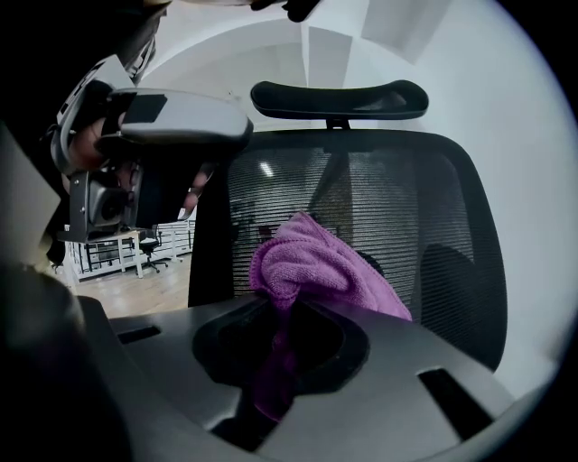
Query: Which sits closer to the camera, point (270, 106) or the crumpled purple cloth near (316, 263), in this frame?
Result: The crumpled purple cloth near (316, 263).
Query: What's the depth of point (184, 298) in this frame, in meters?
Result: 1.307 m.
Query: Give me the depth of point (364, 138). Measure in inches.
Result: 8.0 in.
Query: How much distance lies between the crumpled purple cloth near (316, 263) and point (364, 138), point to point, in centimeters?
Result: 24.8 cm.
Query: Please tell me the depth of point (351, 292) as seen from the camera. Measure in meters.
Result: 0.088 m.
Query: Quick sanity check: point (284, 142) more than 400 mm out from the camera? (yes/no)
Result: No.
